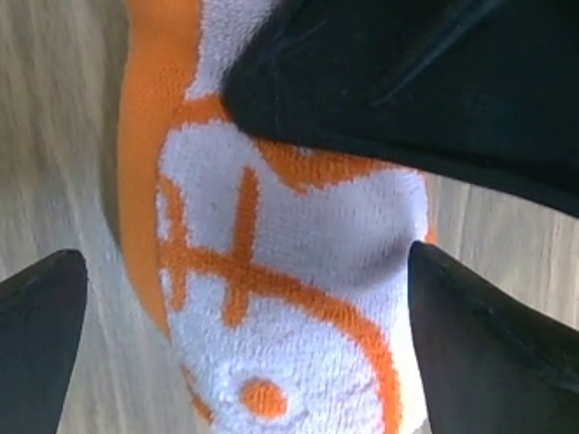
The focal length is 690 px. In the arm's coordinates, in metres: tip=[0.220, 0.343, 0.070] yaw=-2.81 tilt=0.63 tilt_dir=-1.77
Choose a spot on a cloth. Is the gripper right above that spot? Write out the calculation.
Cloth: pixel (263, 247)
Going straight down, the gripper lands at: (245, 262)
Gap right in the picture ≈ 0.004 m
Gap up in the picture ≈ 0.004 m
Picture right, in the arm's axes = (cos(yaw), sin(yaw)) = (cos(-2.81), sin(-2.81)) = (-0.946, -0.326)
Picture up, in the arm's axes = (-sin(yaw), cos(yaw)) = (0.326, -0.946)
Move = gap right * picture right + gap up * picture up = 0.004 * (-0.946, -0.326) + 0.004 * (0.326, -0.946) = (-0.002, -0.005) m
Goal = tip + move = (0.220, 0.343) + (-0.002, -0.005) = (0.218, 0.338) m
Distance to move = sqrt((-0.002)^2 + (-0.005)^2) = 0.005 m
Lined up (within 0.02 m)? 0.005 < 0.02, so yes
